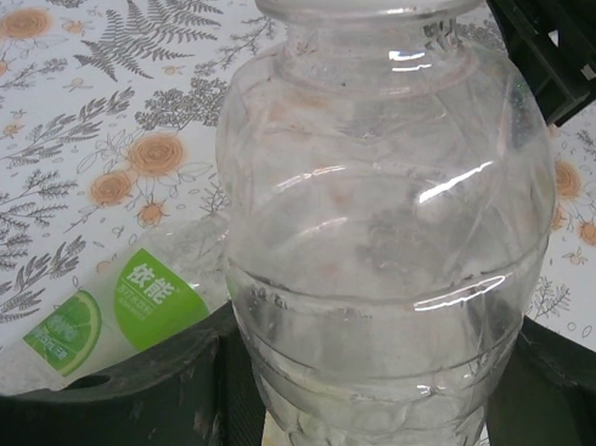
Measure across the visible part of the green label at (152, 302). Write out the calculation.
Physical size ≈ 3.9 cm
Opposite edges: (123, 332), (178, 277)
Size in pixels = √((178 − 123)² + (332 − 277)²) = 78 px
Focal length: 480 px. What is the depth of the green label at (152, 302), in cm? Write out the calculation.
Distance = focal length × physical size ÷ size in pixels = 480 × 3.9 ÷ 78 = 24.0 cm
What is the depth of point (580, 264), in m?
0.363
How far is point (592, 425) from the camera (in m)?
0.062
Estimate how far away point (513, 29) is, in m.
0.337
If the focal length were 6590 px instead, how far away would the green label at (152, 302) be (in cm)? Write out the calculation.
Distance = focal length × physical size ÷ size in pixels = 6590 × 3.9 ÷ 78 = 329.5 cm
